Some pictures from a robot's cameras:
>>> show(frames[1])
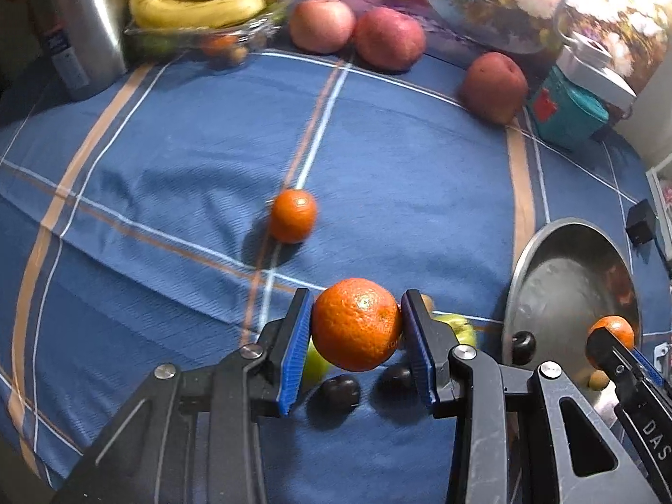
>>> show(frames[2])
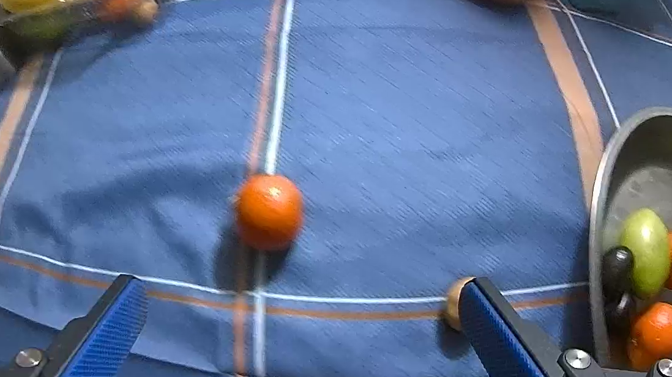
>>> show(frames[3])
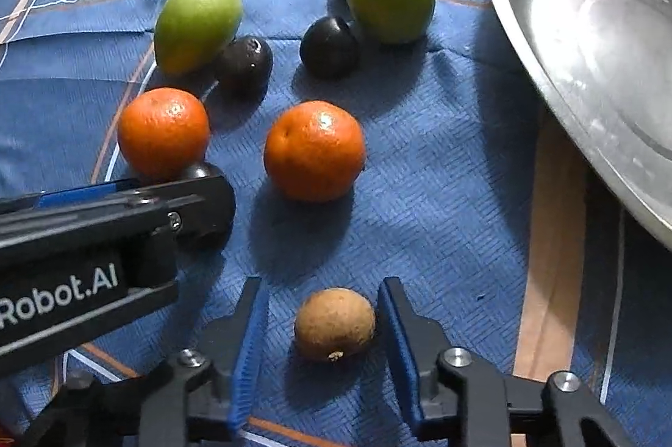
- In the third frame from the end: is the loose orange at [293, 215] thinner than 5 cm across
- yes
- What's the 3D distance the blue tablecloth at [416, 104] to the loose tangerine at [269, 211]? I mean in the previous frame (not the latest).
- The distance separating the blue tablecloth at [416, 104] and the loose tangerine at [269, 211] is roughly 11.3 cm.
